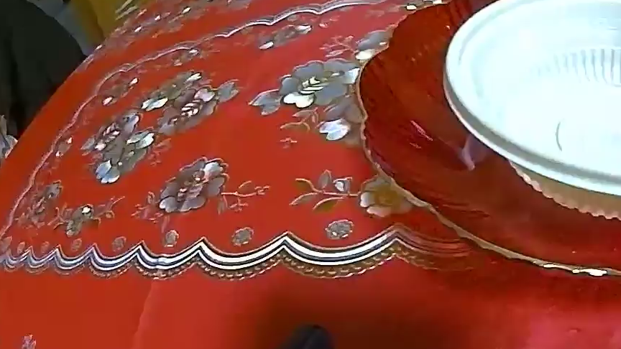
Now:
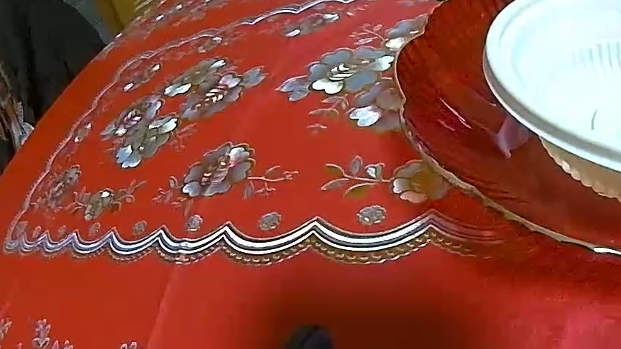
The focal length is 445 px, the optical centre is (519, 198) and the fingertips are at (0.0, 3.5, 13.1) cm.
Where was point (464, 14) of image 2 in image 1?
[429, 27]
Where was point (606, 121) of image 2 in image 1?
[569, 133]
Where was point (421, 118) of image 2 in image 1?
[382, 134]
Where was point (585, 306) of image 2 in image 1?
[547, 318]
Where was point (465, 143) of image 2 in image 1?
[428, 157]
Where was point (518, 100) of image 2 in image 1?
[476, 116]
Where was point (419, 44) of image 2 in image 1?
[383, 58]
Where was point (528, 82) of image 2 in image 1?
[489, 97]
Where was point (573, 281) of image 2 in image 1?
[534, 294]
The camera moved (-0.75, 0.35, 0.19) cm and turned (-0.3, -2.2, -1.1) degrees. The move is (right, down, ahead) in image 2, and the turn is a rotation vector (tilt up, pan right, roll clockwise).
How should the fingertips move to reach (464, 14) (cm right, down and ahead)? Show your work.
Match in image 1: (429, 27)
Lens distortion: too large to triangulate
Estimated depth ≈ 19.0 cm
Right of the camera ≈ -2.5 cm
Down from the camera ≈ -8.4 cm
From the fingertips = (right, down, depth) - fingertips = (-2.5, -8.4, 19.0) - (0.0, 3.5, 13.1) = (-2.5, -11.9, 5.9) cm
Is that point where the fingertips would close? no
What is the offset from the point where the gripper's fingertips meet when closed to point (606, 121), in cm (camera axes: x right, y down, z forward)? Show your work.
Match in image 1: (569, 133)
Lens distortion: too large to triangulate
Estimated depth ≈ 18.8 cm
Right of the camera = (x - centre x) * depth / focal length = (606 - 519) * 18.8 / 445 = 3.7 cm
Down from the camera = (y - centre y) * depth / focal length = (121 - 198) * 18.8 / 445 = -3.3 cm
From the fingertips = (right, down, depth) - fingertips = (3.7, -3.3, 18.8) - (0.0, 3.5, 13.1) = (3.7, -6.8, 5.7) cm
Is that point where the fingertips would close? no
